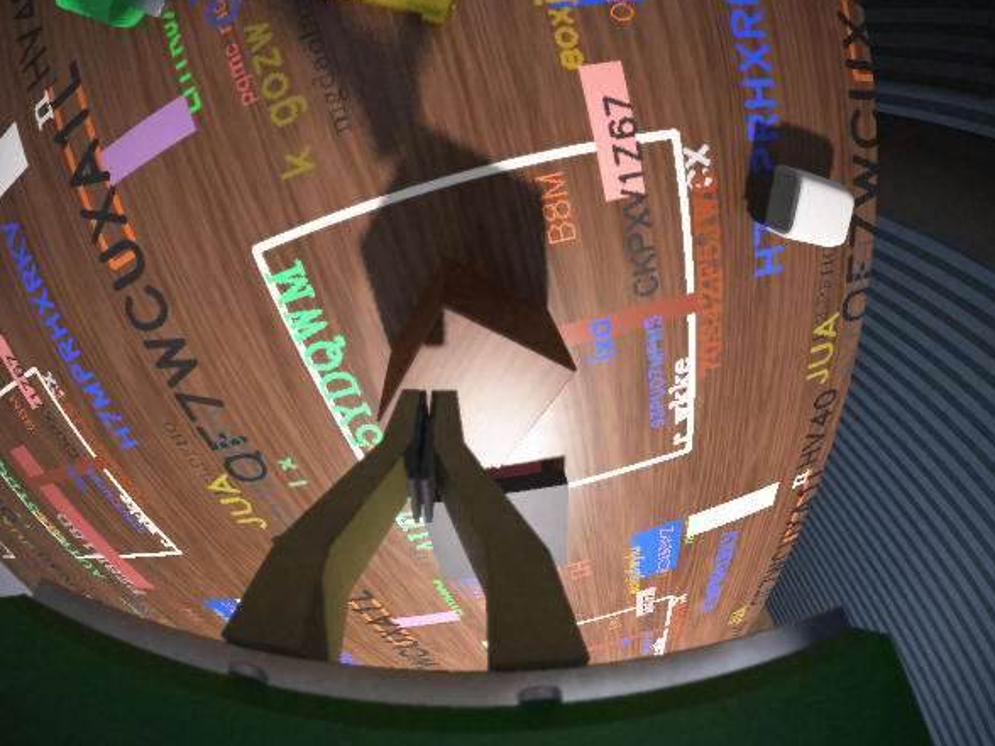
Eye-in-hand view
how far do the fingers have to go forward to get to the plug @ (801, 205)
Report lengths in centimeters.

Approx. 4.4 cm.

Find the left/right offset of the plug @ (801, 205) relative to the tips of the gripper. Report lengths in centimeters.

Around 11.8 cm right.

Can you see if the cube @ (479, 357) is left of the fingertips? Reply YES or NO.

NO.

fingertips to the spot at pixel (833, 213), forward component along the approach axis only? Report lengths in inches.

1.8 in ahead.

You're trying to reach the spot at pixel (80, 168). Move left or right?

It's left for the spot at pixel (80, 168).

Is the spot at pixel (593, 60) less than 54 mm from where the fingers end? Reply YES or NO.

NO.

